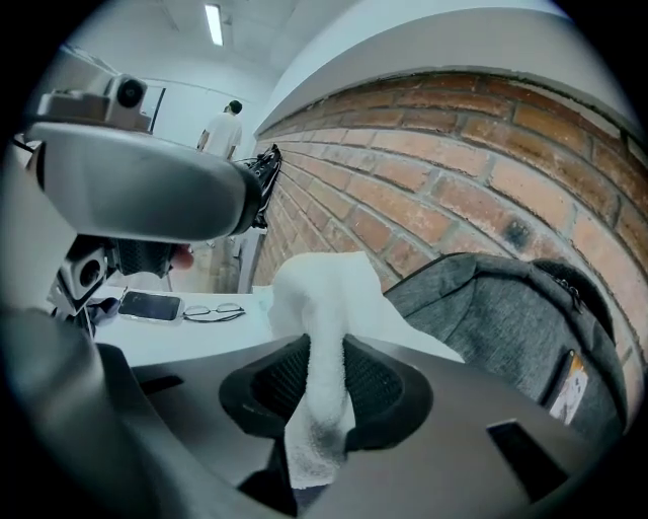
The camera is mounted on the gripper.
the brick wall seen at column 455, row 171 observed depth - 15.9 cm
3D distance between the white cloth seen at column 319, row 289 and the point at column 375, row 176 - 26.4 cm
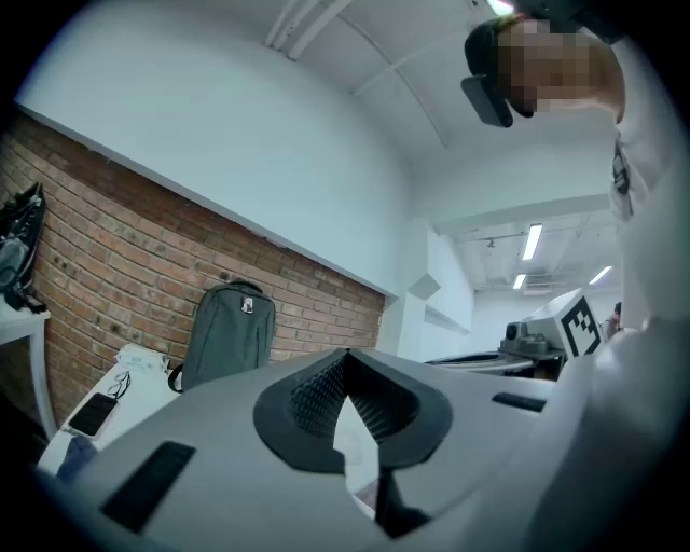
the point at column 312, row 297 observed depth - 89.0 cm
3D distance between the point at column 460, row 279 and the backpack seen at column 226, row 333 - 408.5 cm
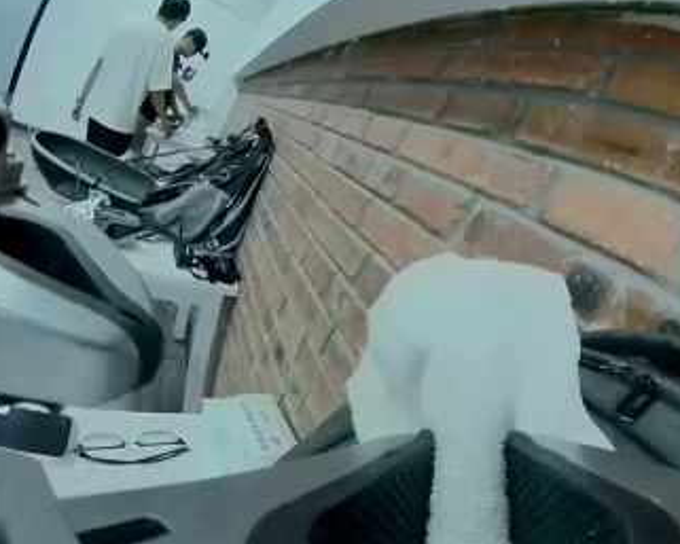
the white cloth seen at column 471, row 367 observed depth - 9.8 cm
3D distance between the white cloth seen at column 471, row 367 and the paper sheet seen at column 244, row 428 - 41.4 cm
